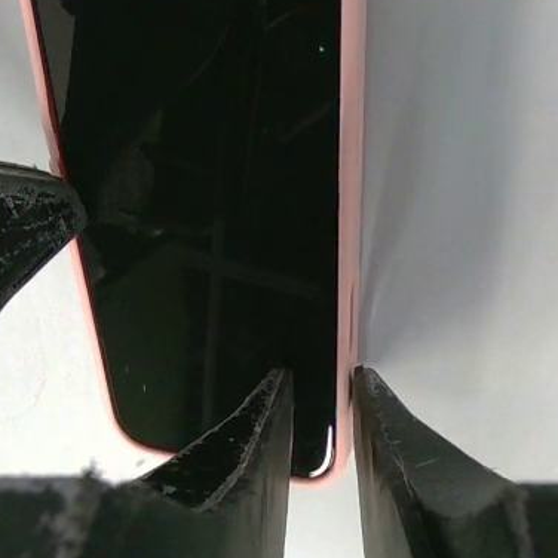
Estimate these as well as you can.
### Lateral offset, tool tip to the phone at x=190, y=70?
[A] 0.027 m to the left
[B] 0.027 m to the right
A

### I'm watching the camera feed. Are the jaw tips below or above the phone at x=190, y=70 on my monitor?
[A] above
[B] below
B

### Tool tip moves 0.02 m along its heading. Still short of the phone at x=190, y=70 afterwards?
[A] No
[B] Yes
B

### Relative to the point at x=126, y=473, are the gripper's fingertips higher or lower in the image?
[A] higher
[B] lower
A

